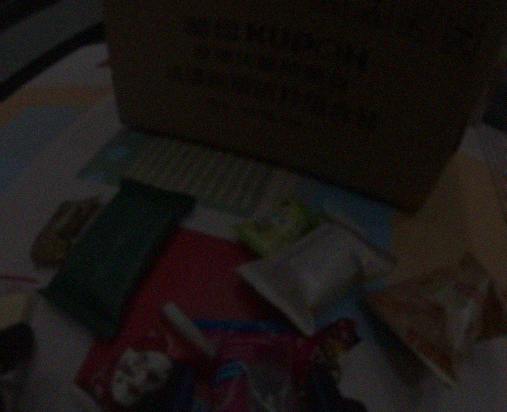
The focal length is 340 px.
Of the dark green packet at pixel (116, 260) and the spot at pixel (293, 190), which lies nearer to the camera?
The dark green packet at pixel (116, 260).
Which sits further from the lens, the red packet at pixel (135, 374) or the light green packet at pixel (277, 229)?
The light green packet.
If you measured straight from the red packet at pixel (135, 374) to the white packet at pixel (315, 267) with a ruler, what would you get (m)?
About 0.087 meters.
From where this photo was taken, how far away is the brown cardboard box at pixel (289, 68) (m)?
About 0.171 meters.
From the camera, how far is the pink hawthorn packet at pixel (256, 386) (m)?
About 0.100 meters.
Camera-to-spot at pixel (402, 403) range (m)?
About 0.123 meters.
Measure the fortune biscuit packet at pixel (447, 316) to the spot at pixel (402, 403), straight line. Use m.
About 0.045 meters.
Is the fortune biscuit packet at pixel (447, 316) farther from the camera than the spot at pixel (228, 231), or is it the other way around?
The spot at pixel (228, 231).
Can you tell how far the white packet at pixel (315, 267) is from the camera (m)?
About 0.143 meters.
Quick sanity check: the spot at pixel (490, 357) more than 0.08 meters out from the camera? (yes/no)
Yes.
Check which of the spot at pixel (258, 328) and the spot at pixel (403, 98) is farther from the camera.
The spot at pixel (403, 98).
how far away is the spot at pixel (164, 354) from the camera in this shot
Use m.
About 0.118 meters.
